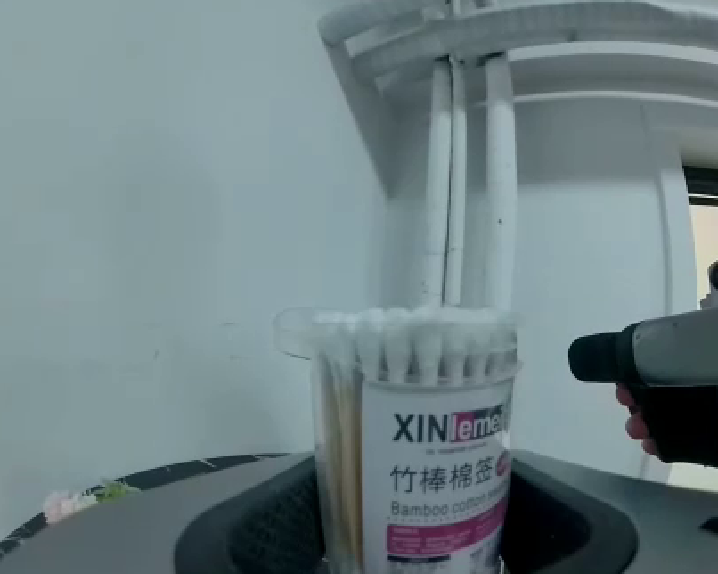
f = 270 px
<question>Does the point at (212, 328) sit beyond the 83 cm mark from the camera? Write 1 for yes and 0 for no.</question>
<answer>0</answer>
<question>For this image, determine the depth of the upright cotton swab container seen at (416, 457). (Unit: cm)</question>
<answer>~5.1 cm</answer>
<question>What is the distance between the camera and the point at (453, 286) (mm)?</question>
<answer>~747 mm</answer>
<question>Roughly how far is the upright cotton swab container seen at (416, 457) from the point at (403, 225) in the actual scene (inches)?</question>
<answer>~44.6 in</answer>
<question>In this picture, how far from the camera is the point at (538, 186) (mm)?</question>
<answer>~832 mm</answer>
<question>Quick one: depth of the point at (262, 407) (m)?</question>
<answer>~0.670 m</answer>
